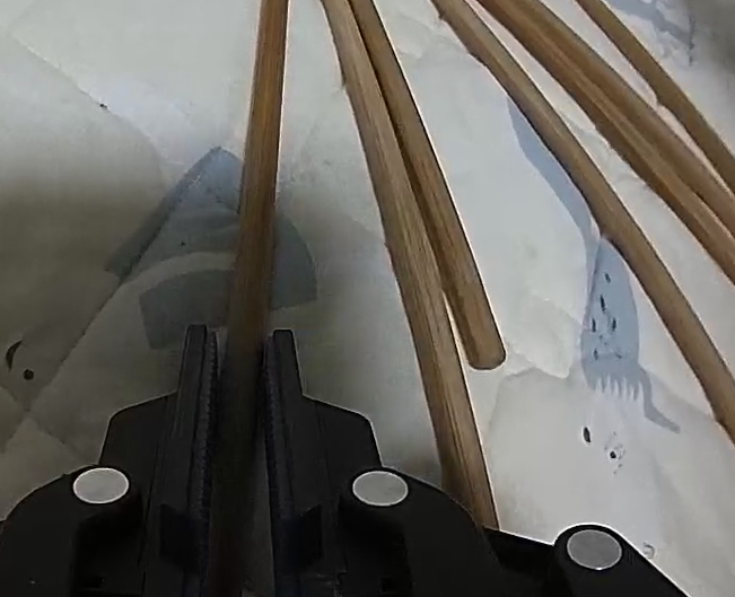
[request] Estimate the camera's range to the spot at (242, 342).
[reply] Estimated at 5.1in.
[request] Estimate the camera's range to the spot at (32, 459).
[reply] Estimated at 4.2in.
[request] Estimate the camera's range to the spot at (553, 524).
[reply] Estimated at 5.2in.
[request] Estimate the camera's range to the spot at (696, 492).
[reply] Estimated at 5.8in.
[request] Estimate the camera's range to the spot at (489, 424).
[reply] Estimated at 5.5in.
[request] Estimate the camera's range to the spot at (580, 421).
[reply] Estimated at 5.8in.
